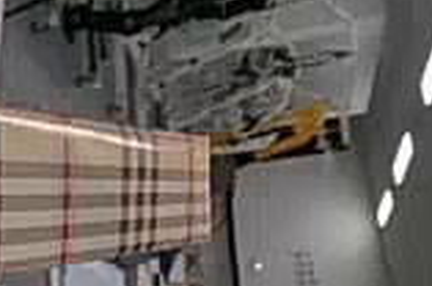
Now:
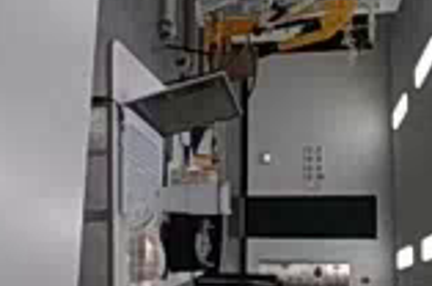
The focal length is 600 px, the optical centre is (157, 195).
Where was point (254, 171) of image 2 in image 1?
[246, 281]
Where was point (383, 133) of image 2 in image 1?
[371, 233]
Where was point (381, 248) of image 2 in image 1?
out of view
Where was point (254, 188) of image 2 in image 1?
out of view
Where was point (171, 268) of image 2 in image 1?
out of view
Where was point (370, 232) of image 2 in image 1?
out of view
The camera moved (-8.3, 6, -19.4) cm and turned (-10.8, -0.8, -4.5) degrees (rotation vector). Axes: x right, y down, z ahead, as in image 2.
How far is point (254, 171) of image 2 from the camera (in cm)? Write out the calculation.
Same point in image 1: (246, 281)
Lens distortion: small
Without the rotation = (246, 281) rotated by (10.8, 0.8, 4.5) degrees = (251, 174)
Shift in x = 251 - 254 = -3 px, too small to triangulate
Depth ≈ 942.7 cm
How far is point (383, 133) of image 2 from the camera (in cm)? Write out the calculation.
Same point in image 1: (371, 233)
Lens distortion: small
Without the rotation = (371, 233) rotated by (10.8, 0.8, 4.5) degrees = (382, 137)
Shift in y = 137 - 133 = 4 px, too small to triangulate
Depth ≈ 901.9 cm
